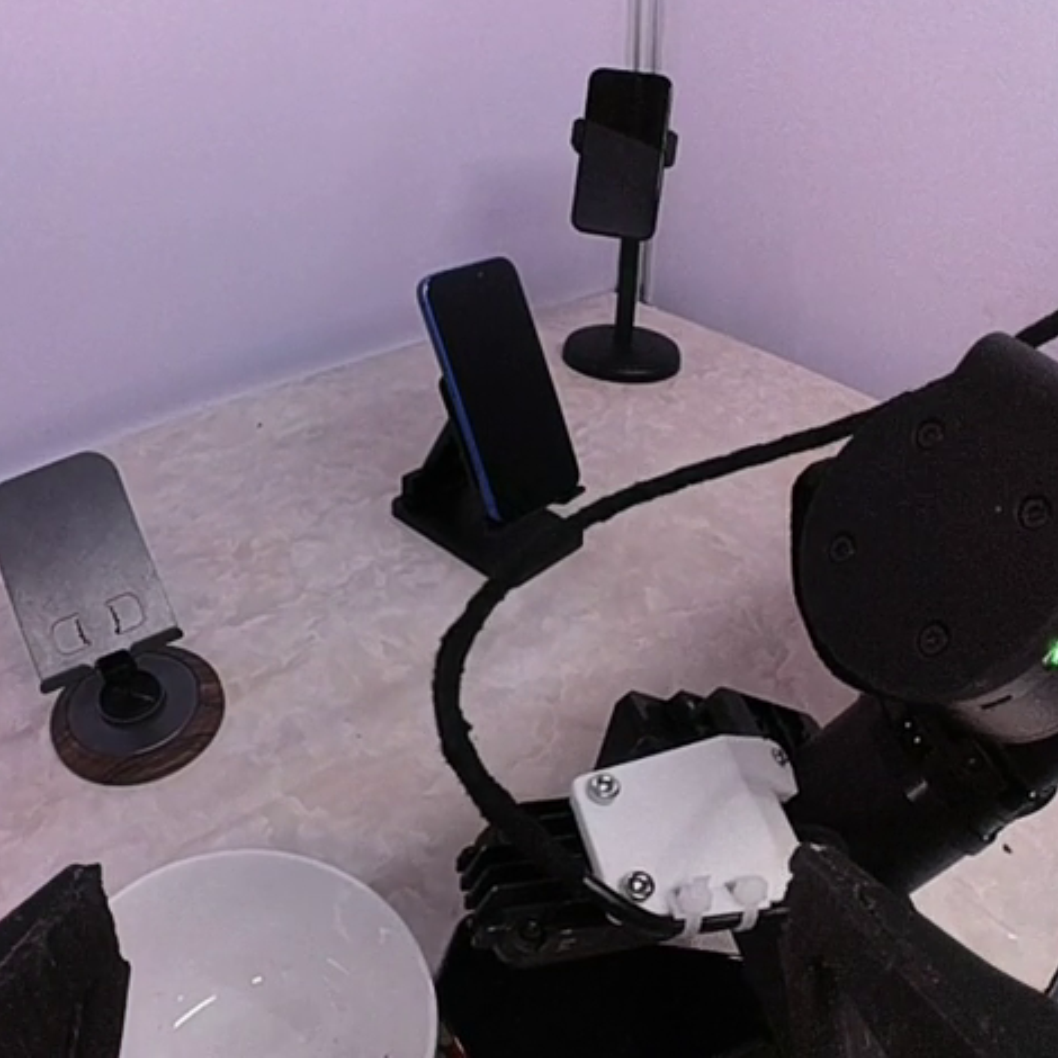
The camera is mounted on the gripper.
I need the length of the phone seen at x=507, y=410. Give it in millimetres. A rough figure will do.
~143 mm
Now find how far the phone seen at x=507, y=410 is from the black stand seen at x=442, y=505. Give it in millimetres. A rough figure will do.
~99 mm
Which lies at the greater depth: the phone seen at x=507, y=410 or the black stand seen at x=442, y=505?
the black stand
